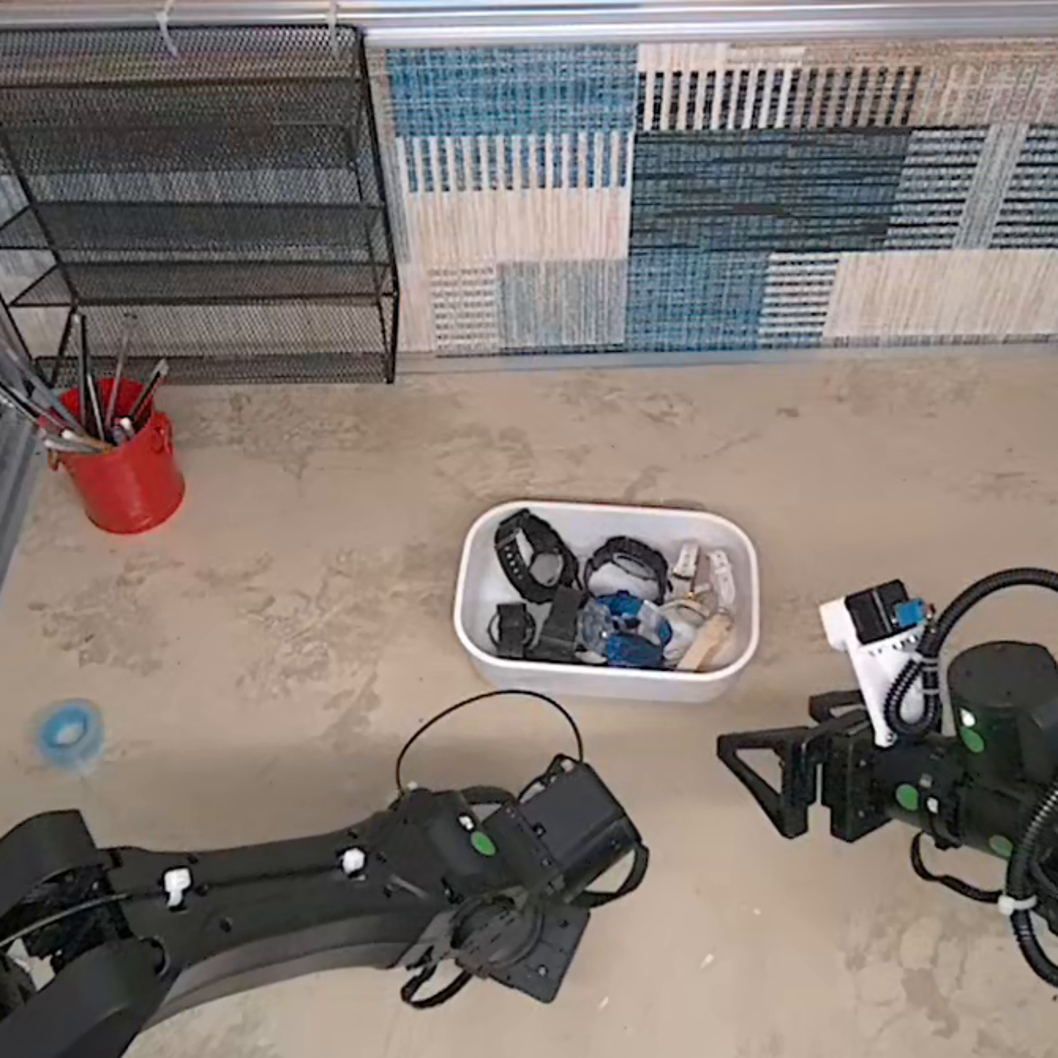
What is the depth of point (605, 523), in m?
1.018
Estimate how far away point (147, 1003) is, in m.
0.440
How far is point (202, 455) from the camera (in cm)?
116.6
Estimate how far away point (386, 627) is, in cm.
104.2
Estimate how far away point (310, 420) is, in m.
1.188
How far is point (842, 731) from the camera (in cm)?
70.7
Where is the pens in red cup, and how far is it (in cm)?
(95, 425), 107.0 cm
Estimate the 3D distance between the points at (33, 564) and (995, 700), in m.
0.847
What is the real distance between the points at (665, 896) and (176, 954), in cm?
49.8
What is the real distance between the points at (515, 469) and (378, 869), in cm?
61.0
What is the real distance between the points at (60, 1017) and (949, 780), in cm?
47.8
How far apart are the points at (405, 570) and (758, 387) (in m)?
0.416
